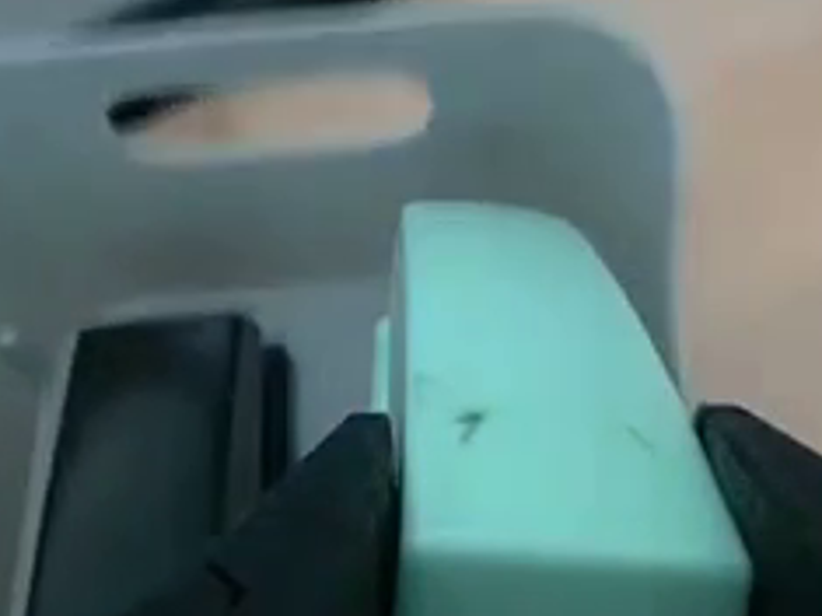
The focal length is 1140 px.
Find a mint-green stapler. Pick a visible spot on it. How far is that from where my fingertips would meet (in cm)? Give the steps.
Where the fingertips would meet: at (540, 452), depth ≈ 11.0 cm
Mint-green stapler: at (529, 470), depth ≈ 9.4 cm
Ahead = object depth − fingertip depth = 9.4 − 11.0 = -1.6 cm
Right of the fingertips ≈ -0.2 cm
Down from the fingertips ≈ -0.1 cm
Straight-line distance = √(ahead² + right² + down²) = √((-1.6)² + (-0.2)² + (-0.1)²) = 1.6 cm
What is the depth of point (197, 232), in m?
0.23
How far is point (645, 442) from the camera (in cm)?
9.9
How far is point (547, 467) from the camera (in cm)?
9.4
